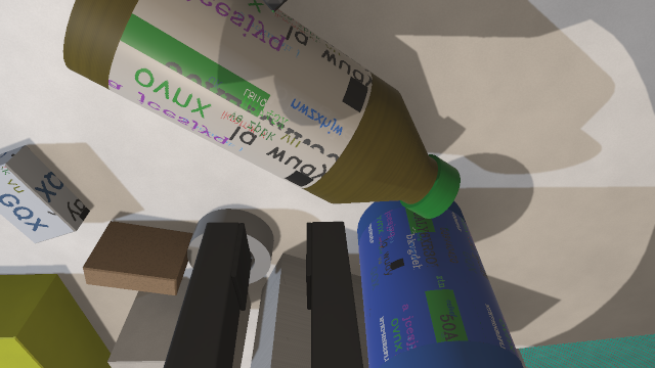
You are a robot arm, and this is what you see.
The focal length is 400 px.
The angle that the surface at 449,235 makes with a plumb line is 0°.
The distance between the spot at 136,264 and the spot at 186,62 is 15.2 cm.
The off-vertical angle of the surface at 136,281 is 89°.
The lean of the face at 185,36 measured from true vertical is 60°.
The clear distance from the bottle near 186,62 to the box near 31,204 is 9.1 cm.
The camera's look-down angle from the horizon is 52°.
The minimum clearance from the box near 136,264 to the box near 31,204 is 1.3 cm.
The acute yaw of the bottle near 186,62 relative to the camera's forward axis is 55°.
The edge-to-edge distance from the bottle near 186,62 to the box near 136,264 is 10.0 cm.
